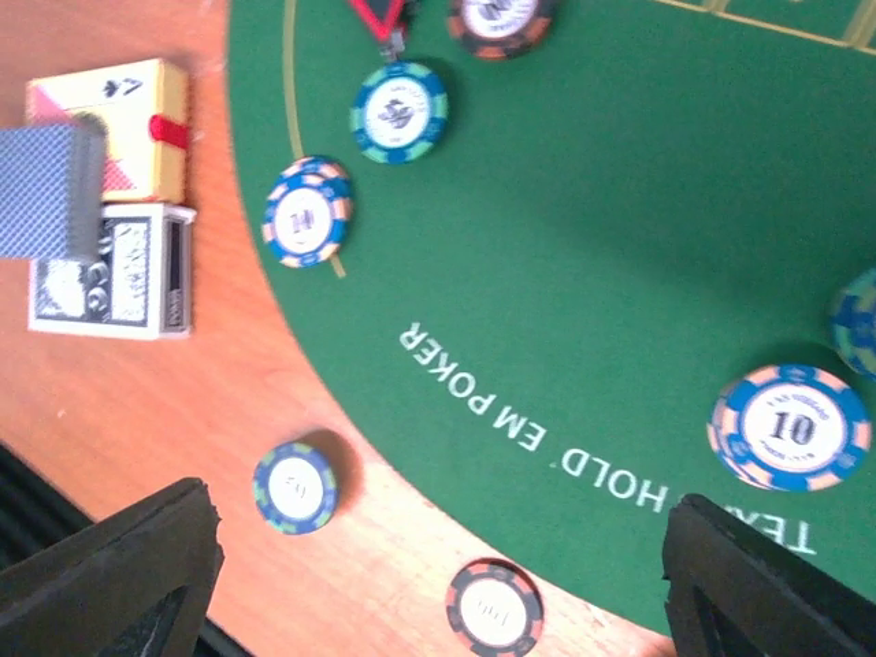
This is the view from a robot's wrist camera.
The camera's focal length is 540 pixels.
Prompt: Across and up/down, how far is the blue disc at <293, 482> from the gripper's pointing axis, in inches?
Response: 2.6 inches left / 3.6 inches down.

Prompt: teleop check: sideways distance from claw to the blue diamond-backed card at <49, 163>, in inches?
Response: 7.3 inches left.

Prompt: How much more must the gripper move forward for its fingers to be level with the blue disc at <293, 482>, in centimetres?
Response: 10.9 centimetres.

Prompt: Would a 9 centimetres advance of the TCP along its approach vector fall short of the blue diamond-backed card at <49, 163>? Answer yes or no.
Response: Yes.

